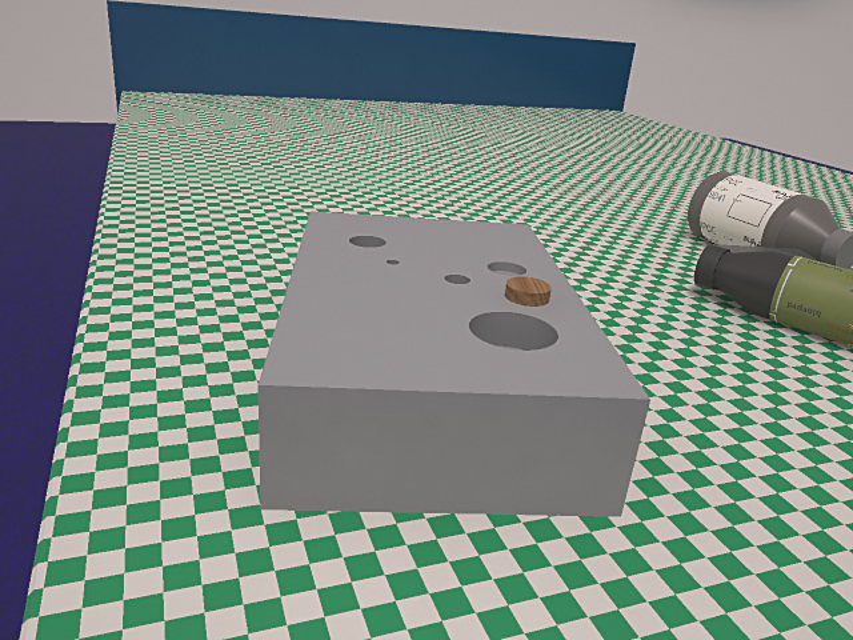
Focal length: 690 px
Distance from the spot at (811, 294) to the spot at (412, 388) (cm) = 31.6
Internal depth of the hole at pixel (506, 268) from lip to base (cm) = 0.5
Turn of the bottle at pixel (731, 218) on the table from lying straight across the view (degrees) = 64
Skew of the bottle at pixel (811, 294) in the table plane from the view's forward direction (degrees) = 50
